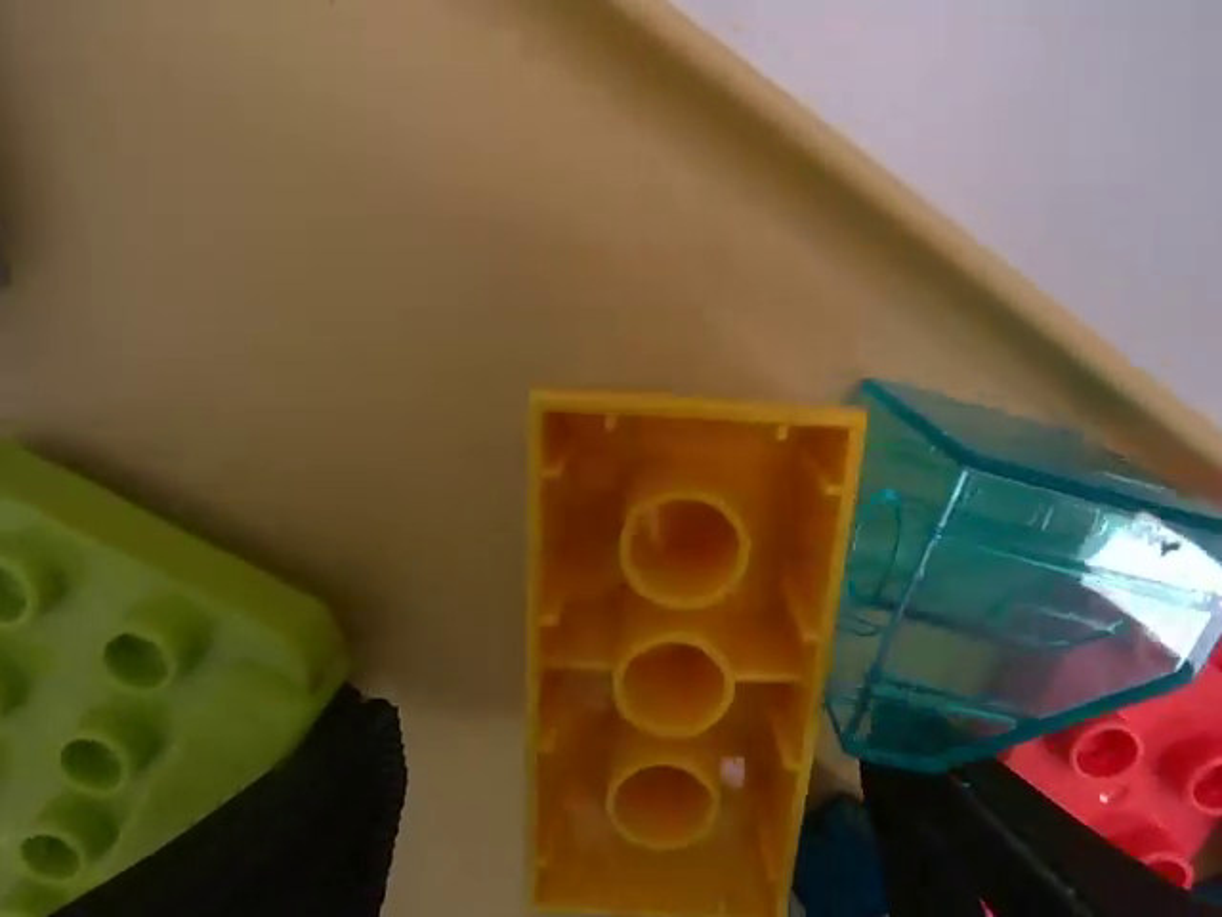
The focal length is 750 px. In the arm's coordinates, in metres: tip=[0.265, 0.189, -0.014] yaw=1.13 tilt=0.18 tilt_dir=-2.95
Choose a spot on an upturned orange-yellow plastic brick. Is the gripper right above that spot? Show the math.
Upturned orange-yellow plastic brick: pixel (674, 589)
Spot straight below the gripper: (631, 736)
Offset right in the image ≈ 0.006 m
Offset up in the image ≈ 0.027 m
Image right, in the arm's axes = (cos(yaw), sin(yaw)) = (cos(1.13), sin(1.13)) = (0.427, 0.904)
Image up, in the arm's axes = (-sin(yaw), cos(yaw)) = (-0.904, 0.427)
Move = offset right × image right + offset up × image up = 0.006 × (0.427, 0.904) + 0.027 × (-0.904, 0.427) = (-0.022, 0.017) m
Target = tip + move = (0.265, 0.189) + (-0.022, 0.017) = (0.243, 0.206) m
Length of the move = √((-0.022)² + 0.017²) = 0.028 m
Lined up (within 0.02 m)? 0.028 ≥ 0.02, so no
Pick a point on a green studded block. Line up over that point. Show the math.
Green studded block: pixel (210, 593)
Spot straight below the gripper: (631, 736)
Offset right in the image ≈ -0.047 m
Offset up in the image ≈ 0.022 m
Image right, in the arm's axes = (cos(yaw), sin(yaw)) = (cos(1.13), sin(1.13)) = (0.427, 0.904)
Image up, in the arm's axes = (-sin(yaw), cos(yaw)) = (-0.904, 0.427)
Move = offset right × image right + offset up × image up = -0.047 × (0.427, 0.904) + 0.022 × (-0.904, 0.427) = (-0.040, -0.033) m
Target = tip + move = (0.265, 0.189) + (-0.040, -0.033) = (0.225, 0.156) m
Length of the move = √((-0.040)² + (-0.033)²) = 0.052 m
Lined up before moving (within 0.02 m)? 0.052 ≥ 0.02, so no
